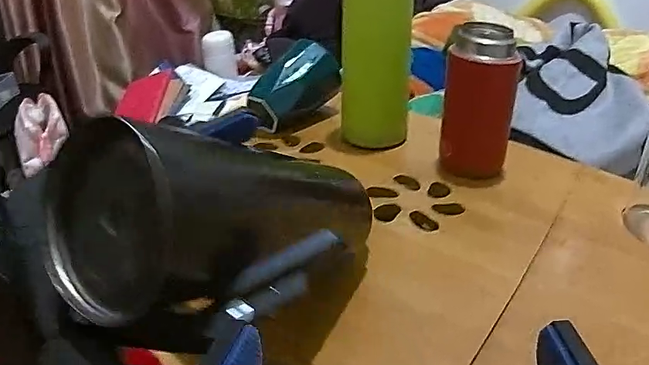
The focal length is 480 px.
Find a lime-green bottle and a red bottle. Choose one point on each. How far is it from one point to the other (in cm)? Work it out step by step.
Lime-green bottle: pixel (376, 22), depth ≈ 38.0 cm
Red bottle: pixel (484, 64), depth ≈ 34.8 cm
Difference across the image ≈ 9.5 cm
Depth difference = 38.0 - 34.8 = 3.2 cm
Straight-line distance = √(difference across the image² + depth difference²) = √(9.5² + 3.2²) = 10.0 cm
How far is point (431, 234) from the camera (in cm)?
34.2
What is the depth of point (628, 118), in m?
0.575
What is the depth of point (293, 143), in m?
0.449
